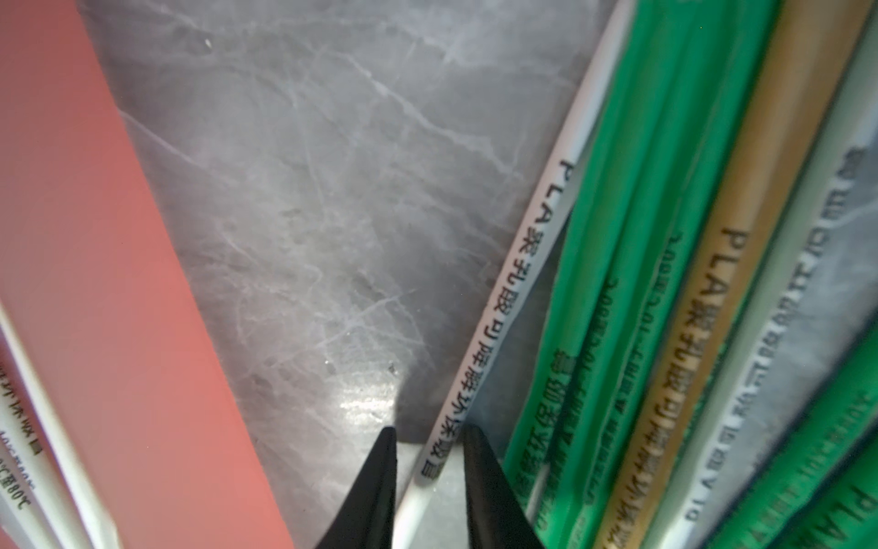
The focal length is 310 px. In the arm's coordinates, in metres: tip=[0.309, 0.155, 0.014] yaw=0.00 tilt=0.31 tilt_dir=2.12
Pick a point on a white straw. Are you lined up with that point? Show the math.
White straw: pixel (504, 293)
Where the gripper would land: (432, 444)
Gap right in the image ≈ 0.019 m
Gap up in the image ≈ 0.046 m
Image right, in the arm's axes = (cos(yaw), sin(yaw)) = (cos(0.00), sin(0.00)) = (1.000, 0.000)
Image up, in the arm's axes = (-sin(yaw), cos(yaw)) = (0.000, 1.000)
Move = gap right · image right + gap up · image up = 0.019 · (1.000, 0.000) + 0.046 · (0.000, 1.000) = (0.019, 0.046) m
New position = tip + move = (0.309, 0.155) + (0.019, 0.046) = (0.328, 0.201) m
Length of the move = √(0.019² + 0.046²) = 0.050 m
Lined up (within 0.02 m)? 0.050 ≥ 0.02, so no
